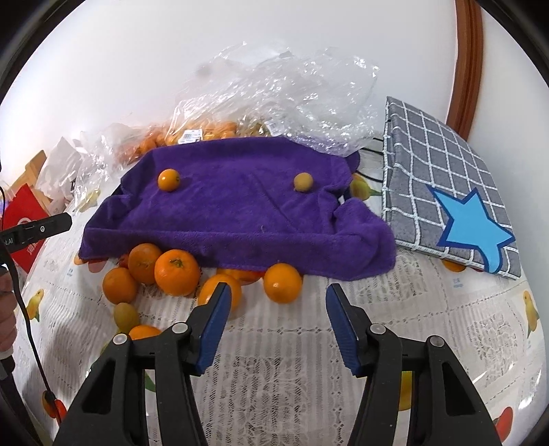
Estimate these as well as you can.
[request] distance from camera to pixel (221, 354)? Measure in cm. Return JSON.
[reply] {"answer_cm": 14.4}
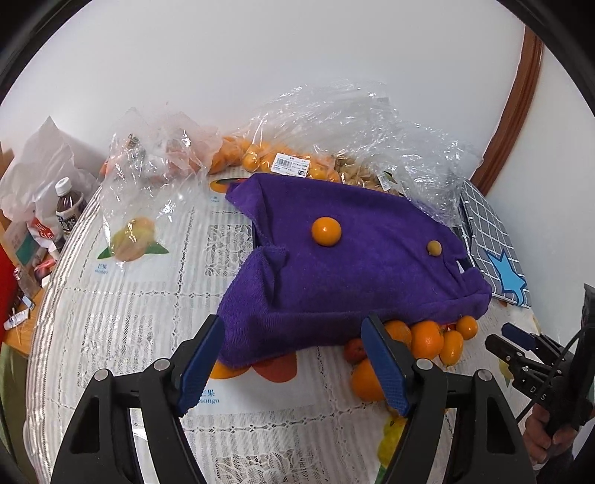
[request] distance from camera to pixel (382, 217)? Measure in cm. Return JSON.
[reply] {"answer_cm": 34.8}
